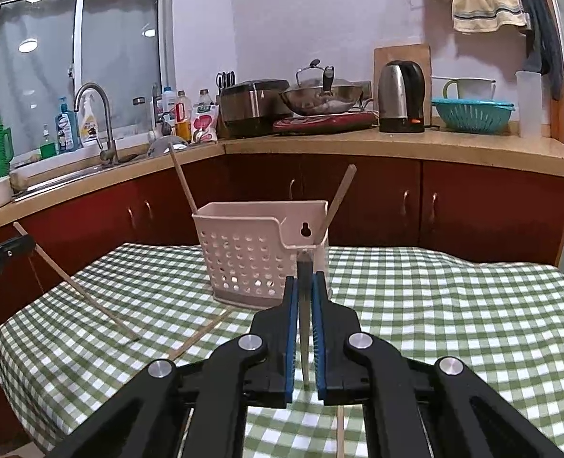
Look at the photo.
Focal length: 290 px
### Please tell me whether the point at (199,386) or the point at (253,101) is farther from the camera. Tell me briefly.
The point at (253,101), it's more distant.

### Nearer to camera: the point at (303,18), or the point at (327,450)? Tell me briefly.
The point at (327,450), I think.

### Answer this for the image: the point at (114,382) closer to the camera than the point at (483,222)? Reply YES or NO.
YES

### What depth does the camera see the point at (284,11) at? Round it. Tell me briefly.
1.27 meters, roughly.

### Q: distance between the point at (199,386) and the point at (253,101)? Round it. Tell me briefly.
About 1.17 meters, straight-line.

